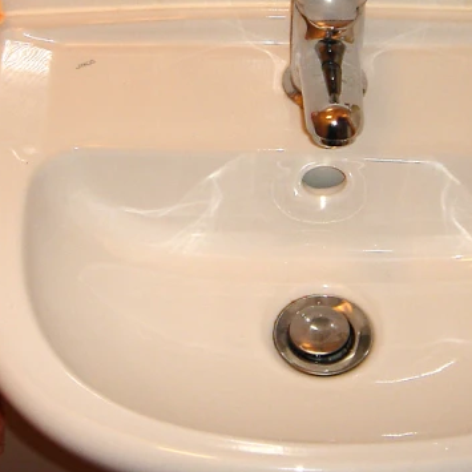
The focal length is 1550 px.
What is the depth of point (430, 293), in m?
1.006
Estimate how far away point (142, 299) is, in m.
0.992
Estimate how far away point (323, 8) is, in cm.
93.5
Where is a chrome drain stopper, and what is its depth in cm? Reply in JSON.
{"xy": [322, 335], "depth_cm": 98.9}
